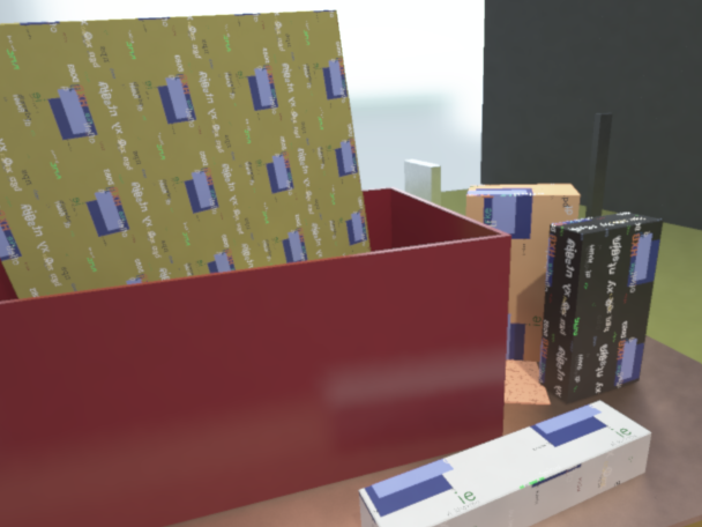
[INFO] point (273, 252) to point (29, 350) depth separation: 14.4 cm
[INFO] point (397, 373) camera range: 33.1 cm
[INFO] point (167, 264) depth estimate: 37.0 cm
